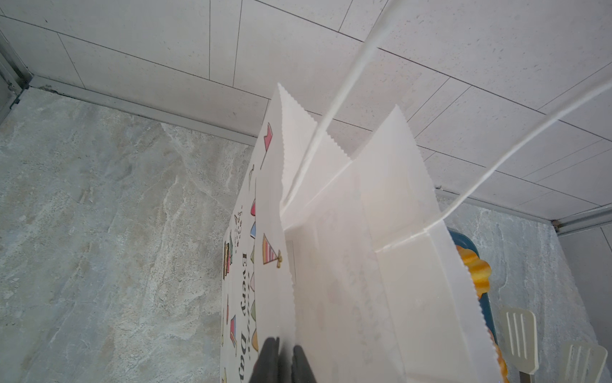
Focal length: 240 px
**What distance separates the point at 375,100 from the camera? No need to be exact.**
Around 41 centimeters

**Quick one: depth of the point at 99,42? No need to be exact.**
Around 33 centimeters

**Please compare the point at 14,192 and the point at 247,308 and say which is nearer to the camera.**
The point at 247,308

